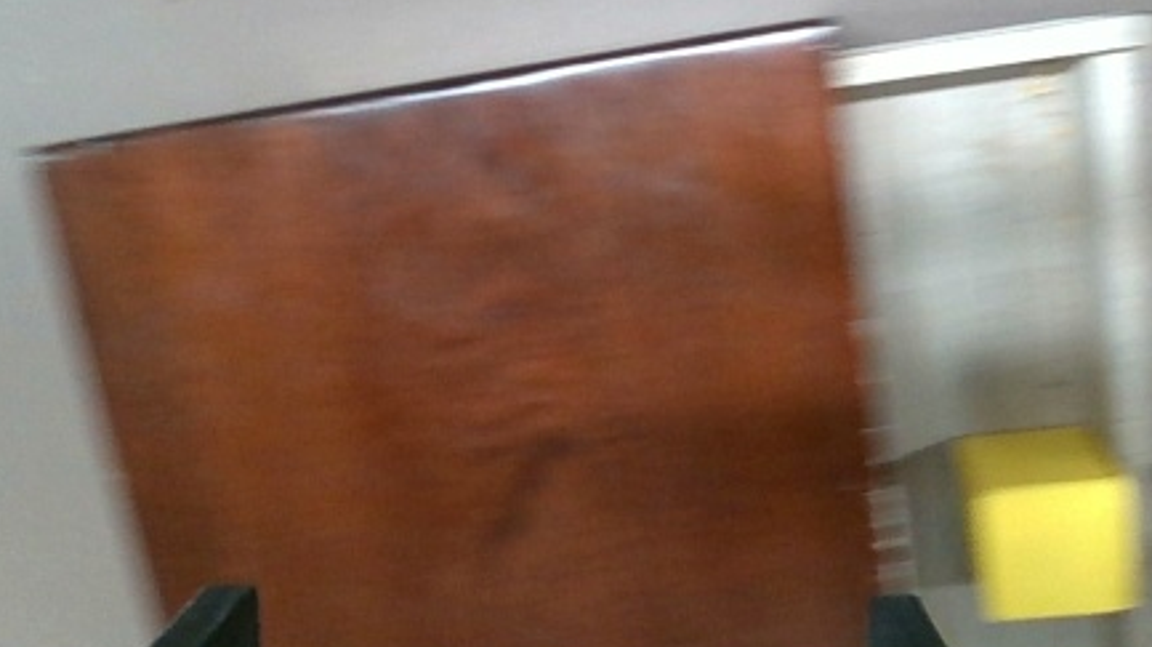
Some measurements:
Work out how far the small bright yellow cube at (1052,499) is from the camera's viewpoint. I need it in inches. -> I'd estimate 14 in.
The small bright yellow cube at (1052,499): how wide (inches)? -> The small bright yellow cube at (1052,499): about 2 in.
